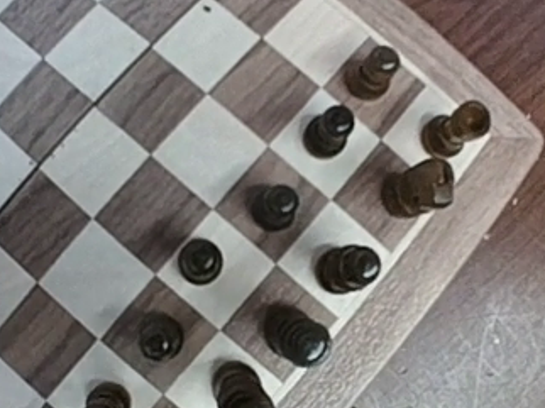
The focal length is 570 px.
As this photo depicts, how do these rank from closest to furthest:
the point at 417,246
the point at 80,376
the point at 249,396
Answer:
the point at 249,396 → the point at 80,376 → the point at 417,246

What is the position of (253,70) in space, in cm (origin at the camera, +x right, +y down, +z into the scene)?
(-0.7, -5.0, 20.9)

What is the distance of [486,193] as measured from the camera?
0.21 m

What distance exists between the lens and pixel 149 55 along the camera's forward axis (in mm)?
206

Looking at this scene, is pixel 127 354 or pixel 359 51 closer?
pixel 127 354

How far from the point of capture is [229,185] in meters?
0.20

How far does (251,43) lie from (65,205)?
0.09 m

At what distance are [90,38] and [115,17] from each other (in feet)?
0.04

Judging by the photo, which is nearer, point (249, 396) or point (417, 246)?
point (249, 396)

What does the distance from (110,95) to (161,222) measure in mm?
51

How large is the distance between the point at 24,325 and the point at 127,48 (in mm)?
109

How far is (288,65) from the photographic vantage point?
21.1cm

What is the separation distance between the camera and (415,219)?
0.21m

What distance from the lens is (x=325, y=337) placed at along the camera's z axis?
17.6 centimetres

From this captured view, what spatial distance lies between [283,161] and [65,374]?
110 mm

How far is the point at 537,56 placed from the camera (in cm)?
25.4

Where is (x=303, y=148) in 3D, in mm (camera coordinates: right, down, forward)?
(11, -20, 207)

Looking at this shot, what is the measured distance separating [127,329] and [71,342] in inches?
0.82

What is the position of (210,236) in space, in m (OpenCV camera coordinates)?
(-0.022, 0.011, 0.199)

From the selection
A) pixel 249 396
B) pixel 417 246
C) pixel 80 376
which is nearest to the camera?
pixel 249 396

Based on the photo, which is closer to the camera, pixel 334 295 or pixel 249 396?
pixel 249 396

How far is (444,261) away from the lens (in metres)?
0.21

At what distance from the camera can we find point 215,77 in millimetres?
207
